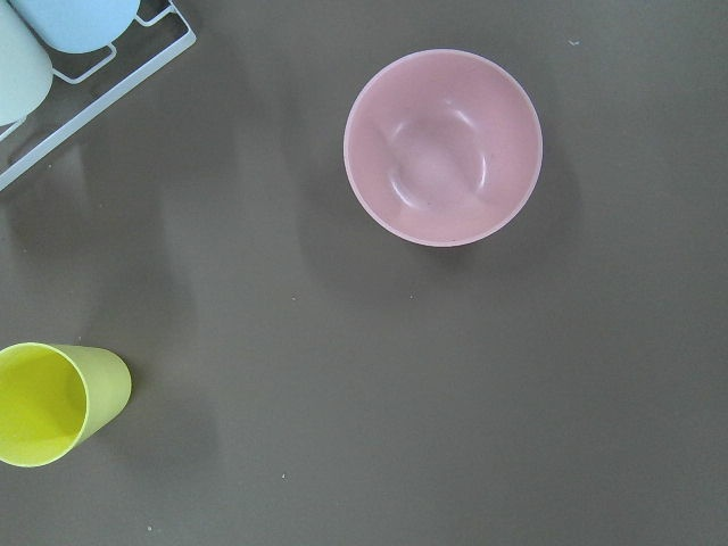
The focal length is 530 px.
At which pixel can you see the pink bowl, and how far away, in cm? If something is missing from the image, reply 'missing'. x=443, y=147, 41.0 cm
